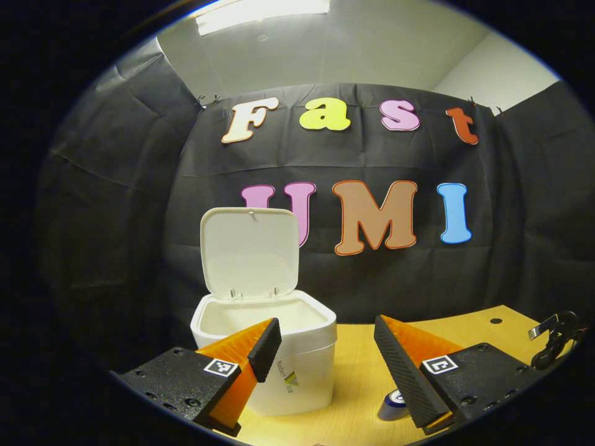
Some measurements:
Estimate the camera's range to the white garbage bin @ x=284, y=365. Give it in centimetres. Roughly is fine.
20
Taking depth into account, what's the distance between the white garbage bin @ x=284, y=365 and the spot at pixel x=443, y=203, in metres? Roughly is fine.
0.78
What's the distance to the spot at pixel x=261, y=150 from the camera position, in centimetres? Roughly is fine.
80
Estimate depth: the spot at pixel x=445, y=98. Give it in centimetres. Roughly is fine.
58
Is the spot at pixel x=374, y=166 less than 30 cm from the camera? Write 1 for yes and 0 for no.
0
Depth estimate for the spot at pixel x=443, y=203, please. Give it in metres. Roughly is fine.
0.61
